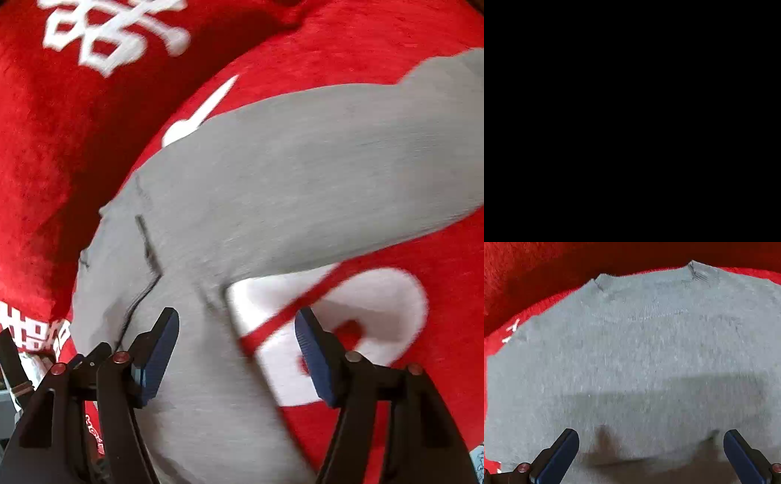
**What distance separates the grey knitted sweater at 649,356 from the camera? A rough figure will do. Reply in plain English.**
It's 0.17m away.

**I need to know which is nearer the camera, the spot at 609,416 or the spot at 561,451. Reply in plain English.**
The nearer one is the spot at 561,451.

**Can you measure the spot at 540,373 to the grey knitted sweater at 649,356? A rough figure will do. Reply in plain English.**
About 0.13m apart.

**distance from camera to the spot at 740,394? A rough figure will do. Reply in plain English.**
Somewhere near 0.14m.

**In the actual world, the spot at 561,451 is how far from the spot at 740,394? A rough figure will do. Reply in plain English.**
~0.15m

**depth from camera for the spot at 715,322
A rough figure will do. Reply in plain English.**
Close to 0.17m.

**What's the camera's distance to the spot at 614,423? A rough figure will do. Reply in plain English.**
Somewhere near 0.15m.

